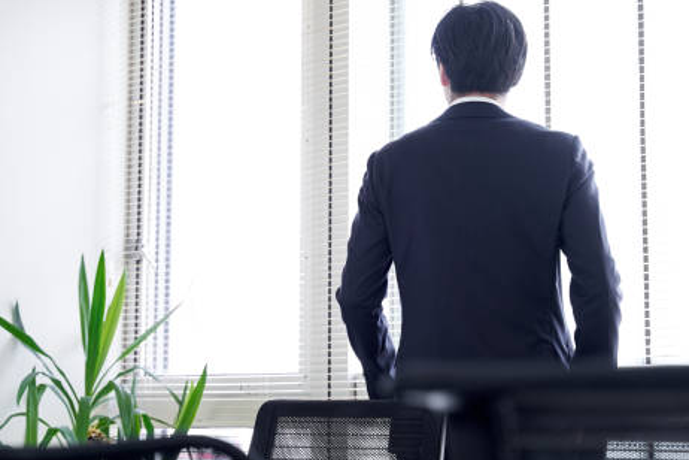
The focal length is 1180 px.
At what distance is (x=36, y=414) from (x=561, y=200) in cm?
227

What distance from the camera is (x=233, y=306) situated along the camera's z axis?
4.54 m

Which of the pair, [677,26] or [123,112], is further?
[123,112]

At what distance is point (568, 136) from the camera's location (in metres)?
2.38

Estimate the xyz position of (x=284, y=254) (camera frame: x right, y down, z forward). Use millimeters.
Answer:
(-227, 92, 4434)

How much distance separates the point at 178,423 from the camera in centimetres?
422

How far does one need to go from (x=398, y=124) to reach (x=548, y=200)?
6.26ft

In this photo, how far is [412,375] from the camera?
2.37 ft

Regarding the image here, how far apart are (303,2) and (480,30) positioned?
210cm

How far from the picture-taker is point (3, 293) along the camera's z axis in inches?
169

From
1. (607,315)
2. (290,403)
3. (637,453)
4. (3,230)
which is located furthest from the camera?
(3,230)

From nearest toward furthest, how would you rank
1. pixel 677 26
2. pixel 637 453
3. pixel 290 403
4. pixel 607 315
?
pixel 637 453, pixel 290 403, pixel 607 315, pixel 677 26

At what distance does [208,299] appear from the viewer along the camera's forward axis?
4.61 m

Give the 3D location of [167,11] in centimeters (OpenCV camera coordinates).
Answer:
(-74, -91, 492)

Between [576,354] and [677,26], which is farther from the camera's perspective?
[677,26]

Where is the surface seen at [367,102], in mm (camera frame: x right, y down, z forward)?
(83, -458, 4253)

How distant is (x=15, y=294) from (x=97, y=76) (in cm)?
101

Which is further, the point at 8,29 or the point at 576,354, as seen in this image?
the point at 8,29

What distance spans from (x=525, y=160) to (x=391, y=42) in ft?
6.43

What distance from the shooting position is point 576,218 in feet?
7.57

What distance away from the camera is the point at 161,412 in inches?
183

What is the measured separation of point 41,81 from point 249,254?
105 centimetres

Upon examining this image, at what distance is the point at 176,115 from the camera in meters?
4.84
